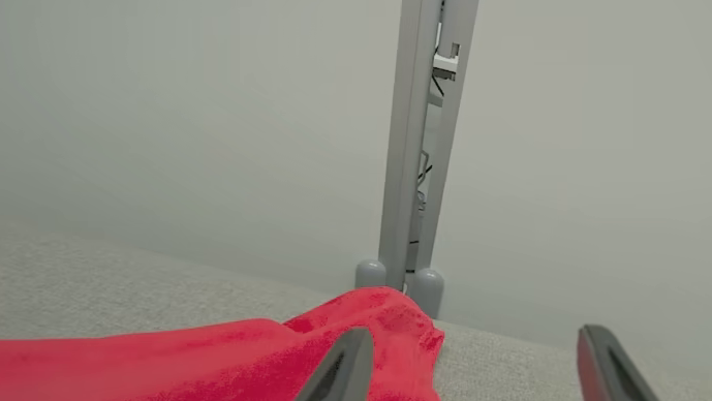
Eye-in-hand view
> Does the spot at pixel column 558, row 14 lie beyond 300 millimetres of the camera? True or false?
true
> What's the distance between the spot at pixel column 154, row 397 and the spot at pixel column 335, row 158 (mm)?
427 millimetres
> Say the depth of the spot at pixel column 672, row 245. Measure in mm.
522 millimetres
